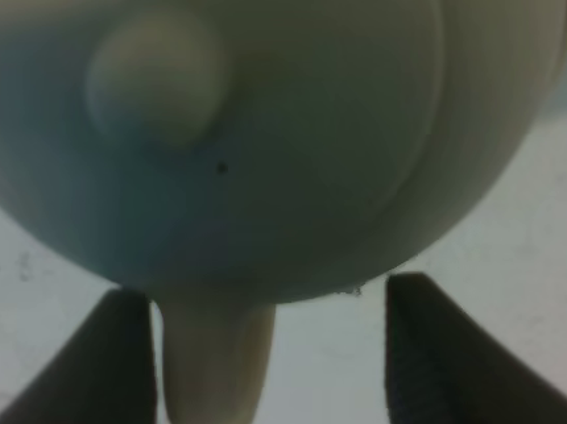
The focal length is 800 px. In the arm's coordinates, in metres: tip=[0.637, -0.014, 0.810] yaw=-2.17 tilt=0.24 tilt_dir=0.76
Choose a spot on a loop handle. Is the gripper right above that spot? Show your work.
Loop handle: at (215, 362)
Spot straight below the gripper: (247, 314)
Error right in the picture ≈ -0.002 m
Error up in the picture ≈ 0.000 m
Picture right, in the arm's axes = (cos(yaw), sin(yaw)) = (cos(-2.17), sin(-2.17)) = (-0.564, -0.826)
Picture up, in the arm's axes = (-sin(yaw), cos(yaw)) = (0.826, -0.564)
Move = error right × picture right + error up × picture up = -0.002 × (-0.564, -0.826) + 0.000 × (0.826, -0.564) = (0.001, 0.002) m
New position = tip + move = (0.637, -0.014) + (0.001, 0.002) = (0.638, -0.012) m
Length of the move = √(0.001² + 0.002²) = 0.002 m
Lined up (within 0.02 m)? 0.002 < 0.02, so yes
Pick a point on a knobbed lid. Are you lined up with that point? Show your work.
Knobbed lid: at (156, 82)
Spot straight below the gripper: (247, 314)
Error right in the picture ≈ -0.006 m
Error up in the picture ≈ 0.043 m
Picture right, in the arm's axes = (cos(yaw), sin(yaw)) = (cos(-2.17), sin(-2.17)) = (-0.564, -0.826)
Picture up, in the arm's axes = (-sin(yaw), cos(yaw)) = (0.826, -0.564)
Move = error right × picture right + error up × picture up = -0.006 × (-0.564, -0.826) + 0.043 × (0.826, -0.564) = (0.039, -0.019) m
New position = tip + move = (0.637, -0.014) + (0.039, -0.019) = (0.676, -0.033) m
Length of the move = √(0.039² + (-0.019)²) = 0.043 m
Lined up (within 0.02 m)? 0.043 ≥ 0.02, so no
